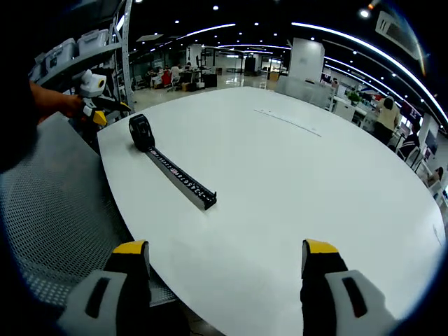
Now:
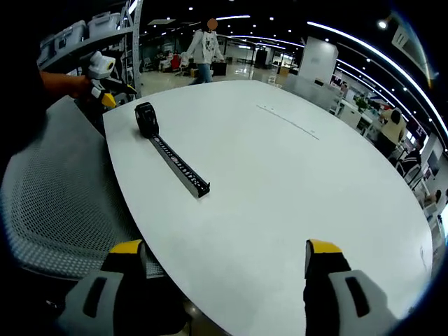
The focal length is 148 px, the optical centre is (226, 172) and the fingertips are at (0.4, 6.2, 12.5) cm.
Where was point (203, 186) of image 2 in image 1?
[209, 196]
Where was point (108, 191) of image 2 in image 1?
[108, 214]
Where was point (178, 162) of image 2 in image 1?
[178, 174]
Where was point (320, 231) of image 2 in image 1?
[329, 228]
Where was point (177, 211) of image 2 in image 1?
[182, 226]
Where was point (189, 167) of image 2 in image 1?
[191, 178]
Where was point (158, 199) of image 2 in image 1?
[160, 215]
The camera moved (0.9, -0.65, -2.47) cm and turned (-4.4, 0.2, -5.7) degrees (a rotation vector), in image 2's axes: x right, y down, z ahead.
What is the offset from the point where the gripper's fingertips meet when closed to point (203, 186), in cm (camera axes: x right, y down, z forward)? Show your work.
Match in image 1: (209, 196)
Lens distortion: small
Without the rotation = (209, 196) rotated by (4.4, -0.2, 5.7) degrees = (207, 183)
Disparity in x = 207 - 203 = 4 px, too small to triangulate
Depth ≈ 25.1 cm
Right of the camera = (x - centre x) × depth / focal length = (203 - 226) × 25.1 / 148 = -3.9 cm
Down from the camera = (y - centre y) × depth / focal length = (186 - 172) × 25.1 / 148 = 2.4 cm
Offset = (right, down, depth) - fingertips = (-3.9, 2.4, 25.1) - (0.4, 6.2, 12.5) = (-4.3, -3.8, 12.6) cm
Between the fingers? no
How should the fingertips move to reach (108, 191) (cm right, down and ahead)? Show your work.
Match in image 1: (108, 214)
Lens distortion: too large to triangulate
Depth ≈ 23.1 cm
Right of the camera ≈ -24.0 cm
Down from the camera ≈ 3.8 cm
Offset = (right, down, depth) - fingertips = (-24.0, 3.8, 23.1) - (0.4, 6.2, 12.5) = (-24.4, -2.4, 10.6) cm
Between the fingers? no
